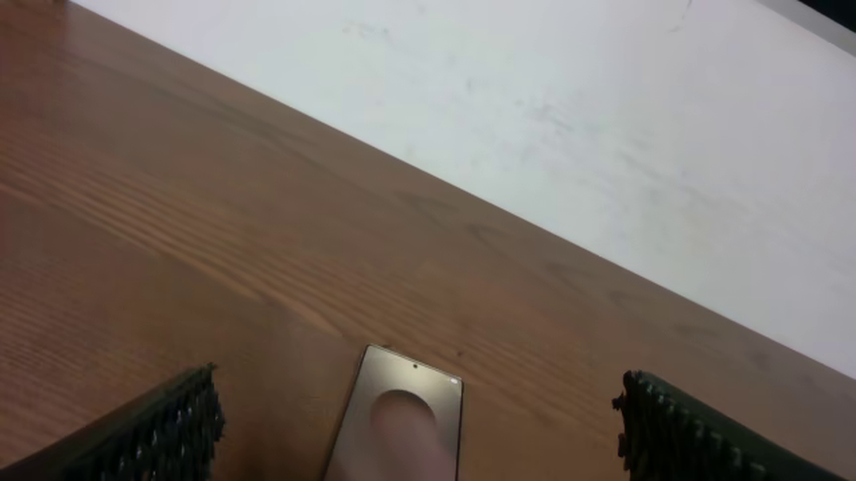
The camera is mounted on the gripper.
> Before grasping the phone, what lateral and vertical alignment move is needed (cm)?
left 2.1 cm; down 15.9 cm
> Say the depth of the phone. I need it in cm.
26.7 cm
